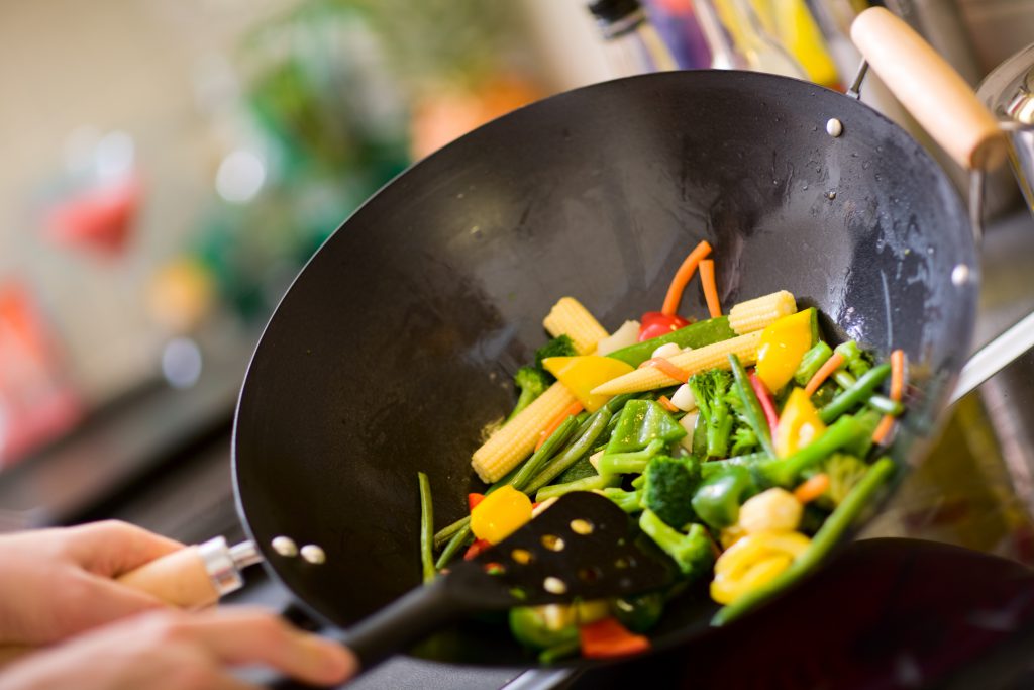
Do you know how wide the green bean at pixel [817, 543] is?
0.8 cm
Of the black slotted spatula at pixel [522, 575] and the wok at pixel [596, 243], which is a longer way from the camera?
the wok
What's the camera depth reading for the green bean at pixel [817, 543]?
58.2 cm
